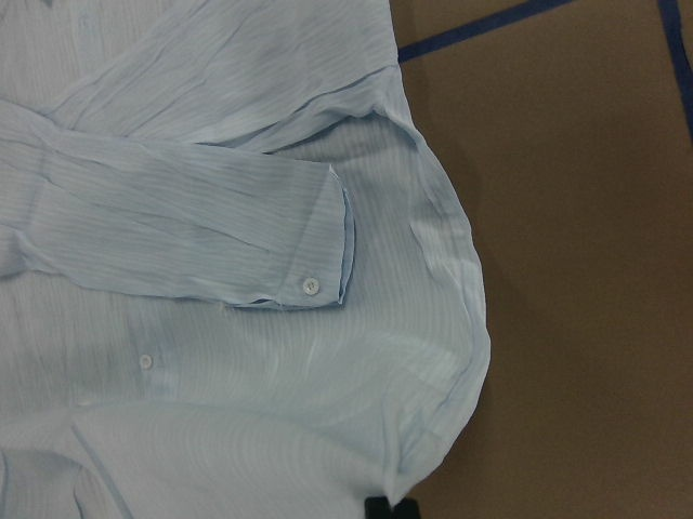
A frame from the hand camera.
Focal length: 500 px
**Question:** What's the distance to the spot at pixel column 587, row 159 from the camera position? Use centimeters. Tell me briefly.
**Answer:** Looking through the camera, the spot at pixel column 587, row 159 is about 31.2 cm away.

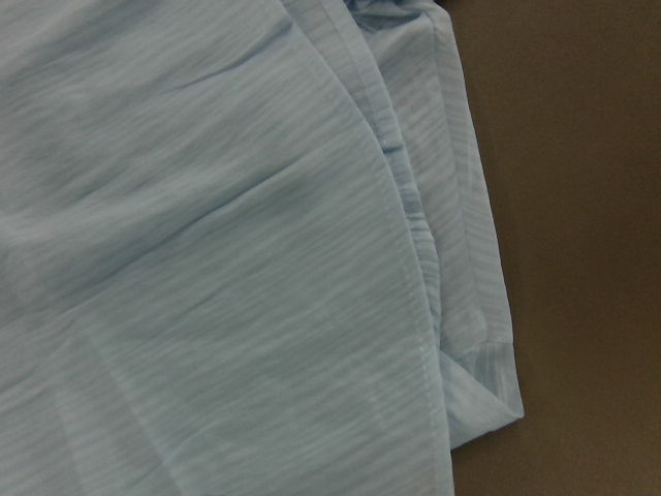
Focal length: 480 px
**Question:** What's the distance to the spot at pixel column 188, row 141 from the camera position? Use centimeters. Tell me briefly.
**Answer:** Looking through the camera, the spot at pixel column 188, row 141 is about 21.3 cm away.

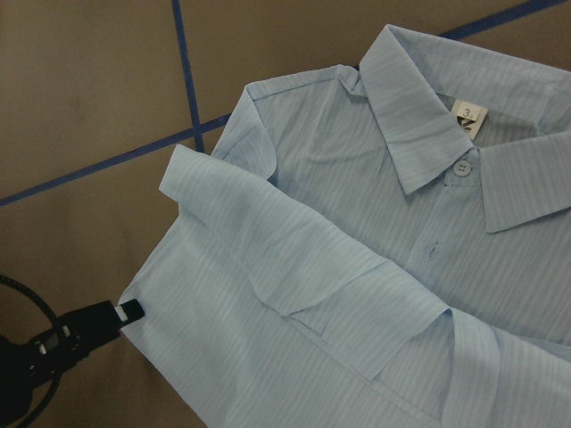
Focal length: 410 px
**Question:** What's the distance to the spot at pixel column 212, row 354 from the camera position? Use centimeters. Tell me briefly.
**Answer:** Looking through the camera, the spot at pixel column 212, row 354 is about 39.7 cm away.

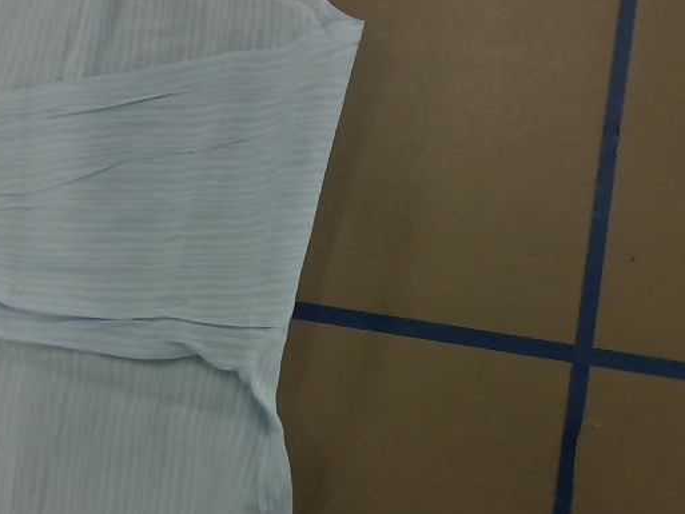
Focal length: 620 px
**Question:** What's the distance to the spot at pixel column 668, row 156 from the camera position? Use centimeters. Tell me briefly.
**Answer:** Looking through the camera, the spot at pixel column 668, row 156 is about 35.6 cm away.

